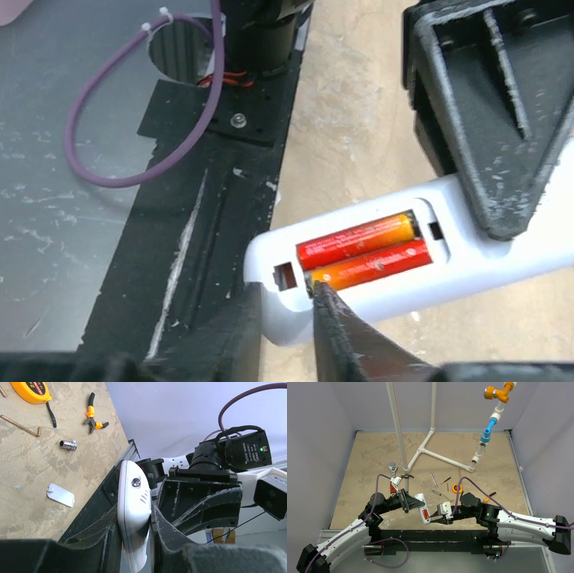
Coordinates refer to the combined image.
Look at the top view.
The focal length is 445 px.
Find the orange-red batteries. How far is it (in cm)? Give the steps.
Location: (367, 249)
Edge pixels: (298, 256), (415, 225)
Size in the image = sqrt((415 - 298)^2 + (256 - 225)^2) = 121 px
True size ≈ 4.3 cm
Depth = focal length * true size / size in the image = 445 * 4.3 / 121 = 15.8 cm
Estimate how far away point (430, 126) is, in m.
0.189
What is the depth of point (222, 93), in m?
0.404
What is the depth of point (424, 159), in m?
0.412
